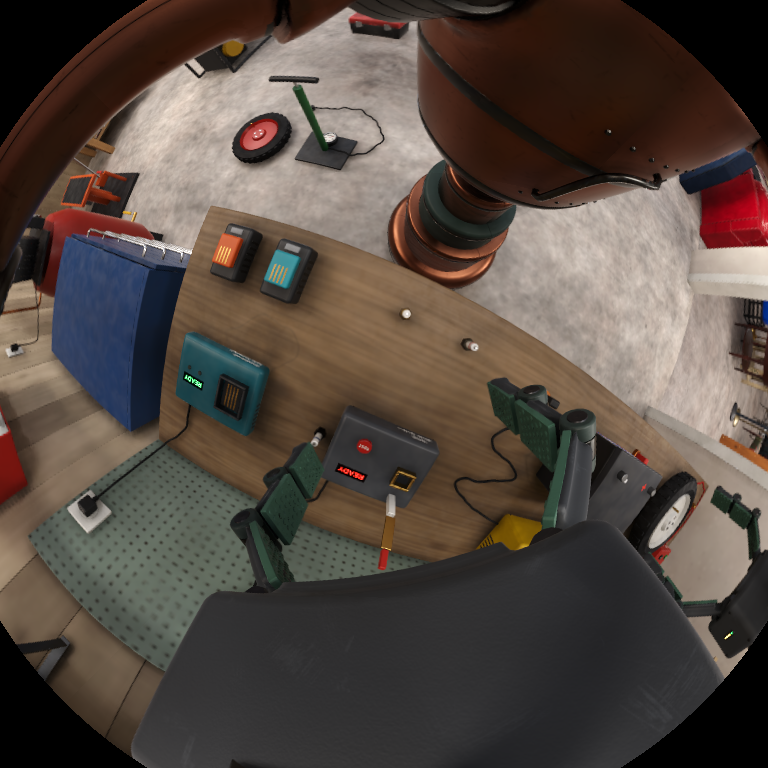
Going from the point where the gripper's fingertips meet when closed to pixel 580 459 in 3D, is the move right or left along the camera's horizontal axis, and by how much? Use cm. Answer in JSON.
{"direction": "right", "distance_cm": 5.7}

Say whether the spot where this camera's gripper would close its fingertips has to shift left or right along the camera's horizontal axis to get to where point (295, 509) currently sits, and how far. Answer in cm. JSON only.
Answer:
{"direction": "left", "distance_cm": 5.9}

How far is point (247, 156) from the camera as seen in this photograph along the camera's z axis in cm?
103.3

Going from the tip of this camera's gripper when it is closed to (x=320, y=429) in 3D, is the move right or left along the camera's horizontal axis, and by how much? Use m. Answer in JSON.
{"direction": "left", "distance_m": 0.141}

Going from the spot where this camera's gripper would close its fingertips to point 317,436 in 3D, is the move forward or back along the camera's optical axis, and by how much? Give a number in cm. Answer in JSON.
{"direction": "forward", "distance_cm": 35.2}

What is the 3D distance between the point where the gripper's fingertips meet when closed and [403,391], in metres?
0.36

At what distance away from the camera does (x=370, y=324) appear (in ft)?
1.63

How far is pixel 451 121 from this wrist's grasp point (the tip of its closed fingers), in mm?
372

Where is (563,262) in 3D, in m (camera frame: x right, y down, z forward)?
(1.034, -0.700, 1.219)

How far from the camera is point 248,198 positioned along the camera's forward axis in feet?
3.87

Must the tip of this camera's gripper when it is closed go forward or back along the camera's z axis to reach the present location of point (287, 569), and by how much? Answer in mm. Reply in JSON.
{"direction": "back", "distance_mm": 78}

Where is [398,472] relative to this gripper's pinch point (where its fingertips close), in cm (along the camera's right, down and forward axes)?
(1.6, 13.3, 32.1)

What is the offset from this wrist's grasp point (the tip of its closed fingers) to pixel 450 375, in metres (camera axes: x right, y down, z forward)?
(0.118, -0.048, 0.351)

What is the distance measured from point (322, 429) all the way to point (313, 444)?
0.06 meters

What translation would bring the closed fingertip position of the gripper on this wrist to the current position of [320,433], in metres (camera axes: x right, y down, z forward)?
(-0.140, 0.069, 0.369)

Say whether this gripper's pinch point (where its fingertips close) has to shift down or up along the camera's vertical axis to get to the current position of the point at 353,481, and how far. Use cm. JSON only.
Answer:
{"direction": "down", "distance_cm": 16.3}

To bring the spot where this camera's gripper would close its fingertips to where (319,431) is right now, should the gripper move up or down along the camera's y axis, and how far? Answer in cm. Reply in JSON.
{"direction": "down", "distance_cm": 6.5}

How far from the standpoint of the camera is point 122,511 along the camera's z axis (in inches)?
13.41
